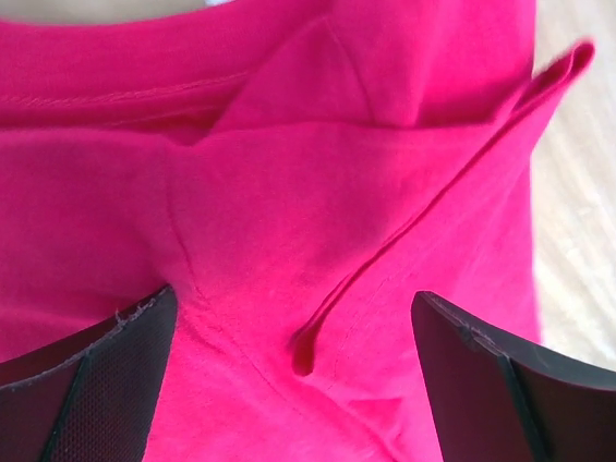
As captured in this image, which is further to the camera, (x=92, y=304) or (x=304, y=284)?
(x=304, y=284)

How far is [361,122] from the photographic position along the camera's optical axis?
161 millimetres

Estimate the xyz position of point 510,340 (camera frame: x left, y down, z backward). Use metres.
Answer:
(-0.046, 0.025, -0.096)

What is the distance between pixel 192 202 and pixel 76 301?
0.05m

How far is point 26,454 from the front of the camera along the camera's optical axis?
65 millimetres

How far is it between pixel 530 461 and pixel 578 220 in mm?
215

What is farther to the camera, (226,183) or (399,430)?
(399,430)

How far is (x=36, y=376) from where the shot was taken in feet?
0.24

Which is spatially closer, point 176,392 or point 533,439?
point 533,439

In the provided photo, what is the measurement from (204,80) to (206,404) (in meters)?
0.12

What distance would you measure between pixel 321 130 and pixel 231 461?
14.9 centimetres

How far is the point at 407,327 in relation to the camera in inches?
8.13

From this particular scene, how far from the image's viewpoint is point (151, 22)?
0.391ft

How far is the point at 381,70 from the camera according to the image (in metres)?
0.15

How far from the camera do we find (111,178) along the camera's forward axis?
0.425ft

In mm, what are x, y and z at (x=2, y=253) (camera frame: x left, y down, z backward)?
(88, 6, -122)

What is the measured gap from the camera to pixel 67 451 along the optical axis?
3.03 inches

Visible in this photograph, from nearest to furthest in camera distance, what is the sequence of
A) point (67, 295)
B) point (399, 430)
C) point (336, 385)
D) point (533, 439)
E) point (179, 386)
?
point (533, 439)
point (67, 295)
point (179, 386)
point (336, 385)
point (399, 430)

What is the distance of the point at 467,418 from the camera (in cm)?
10.1

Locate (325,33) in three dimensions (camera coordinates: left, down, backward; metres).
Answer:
(-0.006, -0.065, -0.143)

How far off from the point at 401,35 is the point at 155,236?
4.31 inches

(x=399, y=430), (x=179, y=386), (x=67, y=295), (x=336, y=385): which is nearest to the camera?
(x=67, y=295)

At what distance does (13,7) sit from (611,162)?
0.910 feet
